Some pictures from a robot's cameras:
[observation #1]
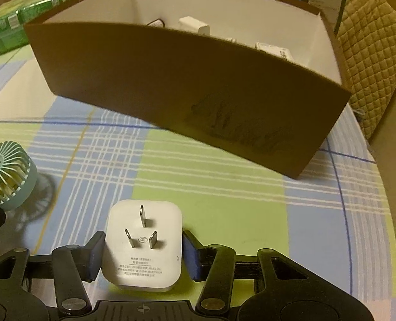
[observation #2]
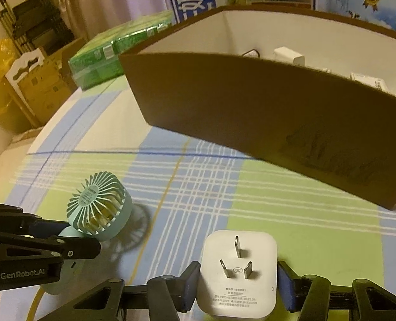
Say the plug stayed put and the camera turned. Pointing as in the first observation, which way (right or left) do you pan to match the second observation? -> left
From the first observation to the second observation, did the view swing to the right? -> no
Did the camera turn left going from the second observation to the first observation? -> no
